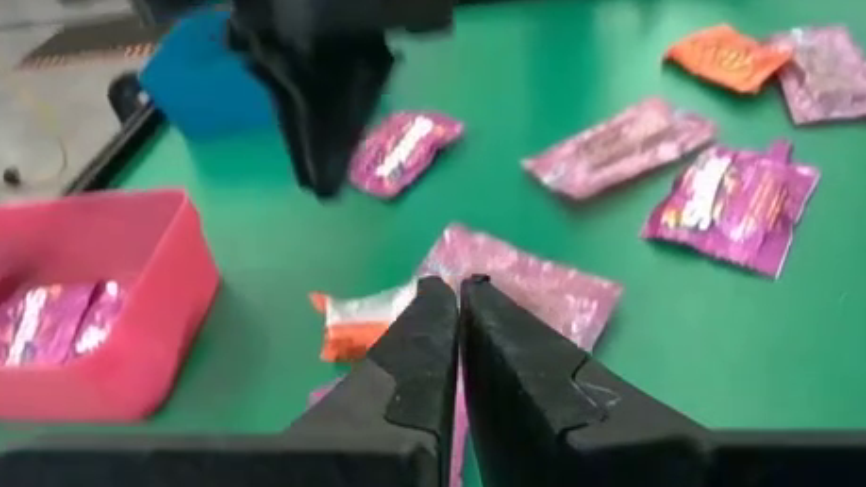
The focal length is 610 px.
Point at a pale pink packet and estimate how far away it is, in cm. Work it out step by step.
Position in the image: (653, 133)
Opposite edges: (541, 184), (694, 114)
Span in the image = √((694 − 541)² + (184 − 114)²) = 168 px
True span ≈ 11.2 cm
Depth = focal length × true span ÷ span in the image = 610 × 11.2 ÷ 168 = 40.7 cm
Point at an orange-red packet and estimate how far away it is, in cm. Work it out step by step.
Position in the image: (721, 53)
Opposite edges: (684, 39), (773, 75)
Span in the image = √((773 − 684)² + (75 − 39)²) = 96 px
True span ≈ 7.0 cm
Depth = focal length × true span ÷ span in the image = 610 × 7.0 ÷ 96 = 44.5 cm
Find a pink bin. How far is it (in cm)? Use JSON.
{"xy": [100, 236], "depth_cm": 40.1}
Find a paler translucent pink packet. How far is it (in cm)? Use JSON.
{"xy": [834, 87], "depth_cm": 38.0}
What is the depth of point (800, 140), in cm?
36.1
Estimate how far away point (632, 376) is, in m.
0.279
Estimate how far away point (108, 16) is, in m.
3.566
